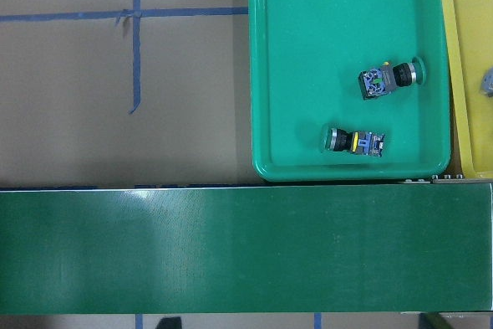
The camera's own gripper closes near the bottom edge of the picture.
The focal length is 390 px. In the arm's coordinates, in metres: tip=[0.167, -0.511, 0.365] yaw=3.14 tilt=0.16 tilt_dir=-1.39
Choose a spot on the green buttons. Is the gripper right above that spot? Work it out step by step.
Green buttons: pixel (388, 76)
Where the gripper would land: (288, 243)
Gap right in the picture ≈ 0.132 m
Gap up in the picture ≈ 0.204 m
Picture right, in the arm's axes = (cos(yaw), sin(yaw)) = (cos(3.14), sin(3.14)) = (-1.000, 0.002)
Picture up, in the arm's axes = (-sin(yaw), cos(yaw)) = (-0.002, -1.000)
Move = gap right × picture right + gap up × picture up = 0.132 × (-1.000, 0.002) + 0.204 × (-0.002, -1.000) = (-0.132, -0.204) m
Target = tip + move = (0.167, -0.511) + (-0.132, -0.204) = (0.035, -0.715) m
Length of the move = √((-0.132)² + (-0.204)²) = 0.243 m
Lined up (within 0.02 m)? 0.243 ≥ 0.02, so no
